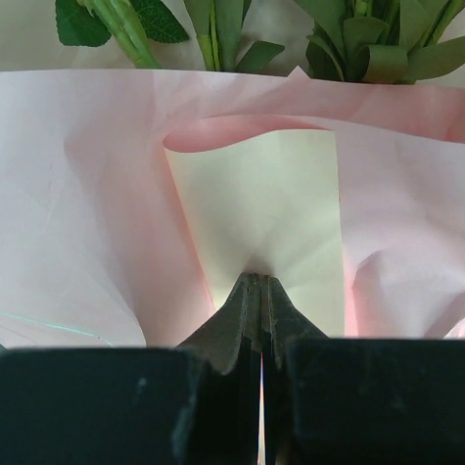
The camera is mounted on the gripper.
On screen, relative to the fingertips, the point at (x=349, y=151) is higher.
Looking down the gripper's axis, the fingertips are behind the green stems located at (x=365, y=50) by 3.1 cm.
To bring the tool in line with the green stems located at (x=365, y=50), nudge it right.
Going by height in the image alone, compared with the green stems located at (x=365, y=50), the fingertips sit lower.
